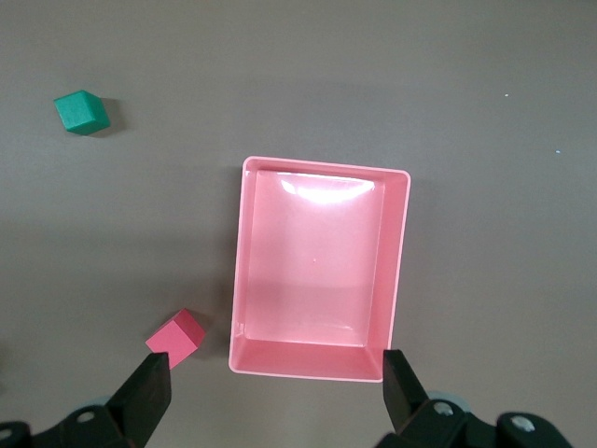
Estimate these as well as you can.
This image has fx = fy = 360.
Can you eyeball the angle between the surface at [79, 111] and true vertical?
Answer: 88°
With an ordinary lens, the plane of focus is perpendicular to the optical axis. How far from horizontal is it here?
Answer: 6°
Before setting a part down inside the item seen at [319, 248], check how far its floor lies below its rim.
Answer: 3.4 inches
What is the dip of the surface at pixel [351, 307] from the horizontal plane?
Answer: 1°
